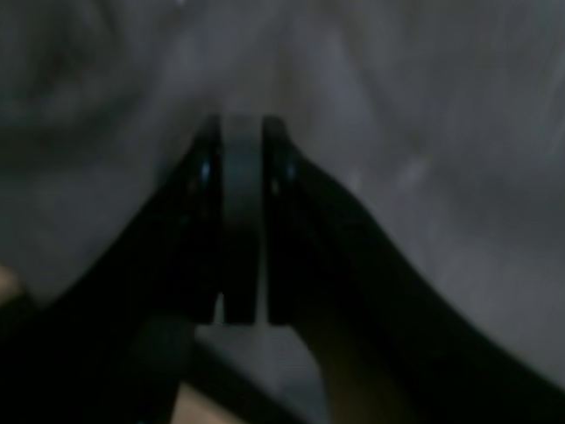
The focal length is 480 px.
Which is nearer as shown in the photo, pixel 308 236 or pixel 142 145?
pixel 308 236

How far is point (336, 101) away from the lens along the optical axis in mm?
153

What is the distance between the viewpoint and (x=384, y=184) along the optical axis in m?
0.16

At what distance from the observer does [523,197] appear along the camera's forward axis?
15.5cm

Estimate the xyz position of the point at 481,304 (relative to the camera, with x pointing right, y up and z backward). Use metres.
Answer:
(0.064, -0.030, -0.163)

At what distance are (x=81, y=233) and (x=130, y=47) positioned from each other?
0.228 feet

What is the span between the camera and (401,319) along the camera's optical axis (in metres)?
0.06

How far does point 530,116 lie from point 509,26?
2.7cm

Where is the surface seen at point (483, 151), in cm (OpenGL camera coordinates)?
(6.2, 1.9, -15.3)

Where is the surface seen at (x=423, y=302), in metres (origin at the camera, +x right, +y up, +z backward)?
(0.019, -0.012, -0.066)

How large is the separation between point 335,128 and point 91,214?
9.2cm

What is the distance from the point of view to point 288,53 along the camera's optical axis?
0.496 feet

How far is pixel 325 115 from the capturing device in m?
0.15

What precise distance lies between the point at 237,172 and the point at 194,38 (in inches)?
3.10

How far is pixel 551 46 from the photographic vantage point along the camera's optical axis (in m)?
0.14

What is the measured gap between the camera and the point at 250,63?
0.15m

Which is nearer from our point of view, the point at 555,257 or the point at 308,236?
the point at 308,236

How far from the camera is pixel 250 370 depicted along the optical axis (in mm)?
177

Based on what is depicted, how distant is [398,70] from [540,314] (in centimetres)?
9.1

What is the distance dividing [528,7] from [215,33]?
0.09 metres
